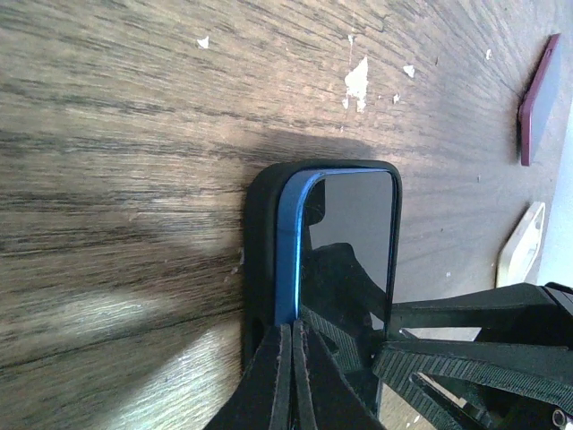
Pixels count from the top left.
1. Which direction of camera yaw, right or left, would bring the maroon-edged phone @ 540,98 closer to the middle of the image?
Right.
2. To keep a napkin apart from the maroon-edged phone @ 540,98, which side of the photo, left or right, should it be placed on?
Left.
